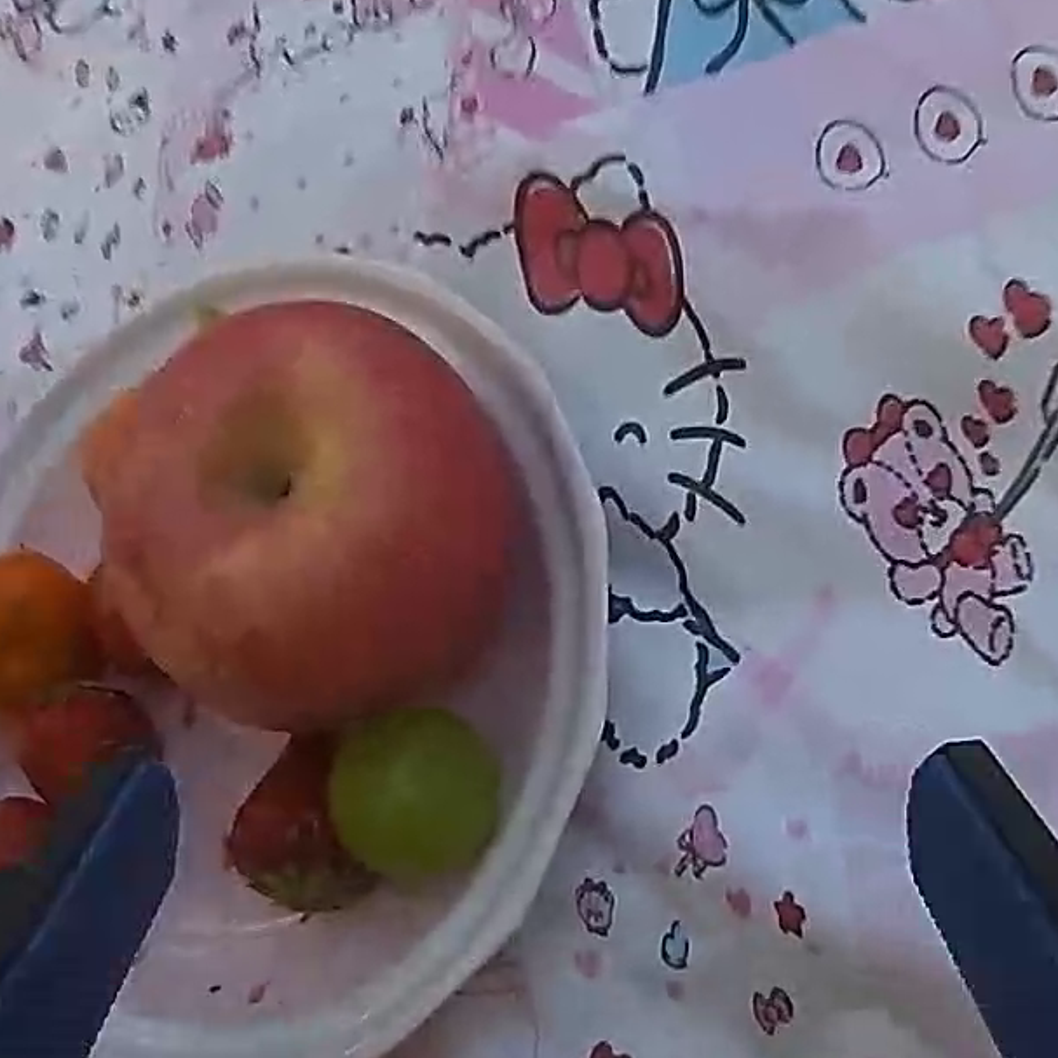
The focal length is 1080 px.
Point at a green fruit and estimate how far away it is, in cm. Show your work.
Location: (413, 778)
Opposite edges: (328, 793), (501, 793)
Apparent size = 501 − 328 = 173 px
Real size ≈ 3.3 cm
Distance = focal length × real size / apparent size = 1080 × 3.3 / 173 = 20.6 cm
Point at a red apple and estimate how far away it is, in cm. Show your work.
Location: (307, 495)
Opposite edges: (244, 311), (365, 716)
Apparent size = √((365 − 244)² + (716 − 311)²) = 423 px
Real size ≈ 7.8 cm
Distance = focal length × real size / apparent size = 1080 × 7.8 / 423 = 19.9 cm
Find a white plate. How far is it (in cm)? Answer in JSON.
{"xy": [239, 999], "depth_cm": 20.8}
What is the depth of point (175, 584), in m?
0.18
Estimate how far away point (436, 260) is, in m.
0.25
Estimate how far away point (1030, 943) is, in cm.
7.9
